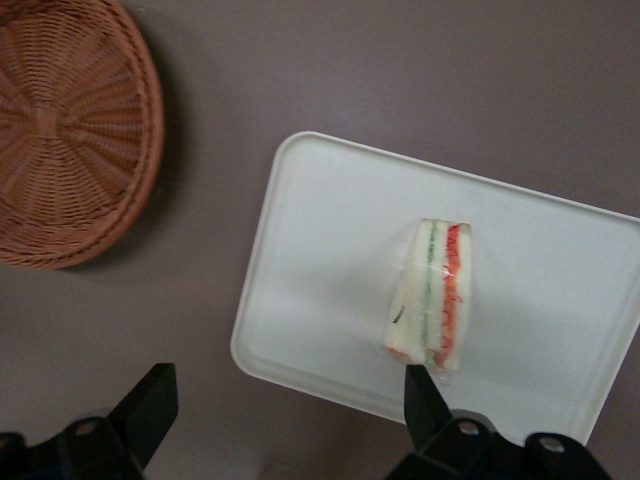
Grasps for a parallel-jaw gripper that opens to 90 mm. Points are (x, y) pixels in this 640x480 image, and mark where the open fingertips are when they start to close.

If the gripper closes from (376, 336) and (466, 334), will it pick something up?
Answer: Yes

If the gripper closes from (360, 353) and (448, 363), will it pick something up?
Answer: No

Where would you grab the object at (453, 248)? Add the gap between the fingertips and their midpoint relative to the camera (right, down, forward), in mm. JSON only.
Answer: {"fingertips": [[384, 300], [471, 326]], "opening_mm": 89, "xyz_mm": [105, 68, 388]}

